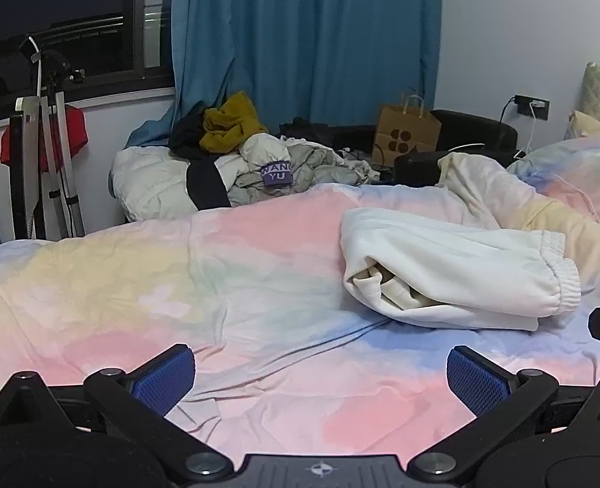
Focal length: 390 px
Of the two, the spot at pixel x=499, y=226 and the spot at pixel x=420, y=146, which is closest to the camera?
the spot at pixel x=499, y=226
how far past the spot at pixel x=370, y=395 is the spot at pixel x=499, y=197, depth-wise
17.2 inches
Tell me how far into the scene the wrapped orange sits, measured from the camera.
not visible
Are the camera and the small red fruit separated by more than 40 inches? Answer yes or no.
not in this picture
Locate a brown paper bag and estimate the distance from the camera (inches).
x=405, y=136, 73.8 inches
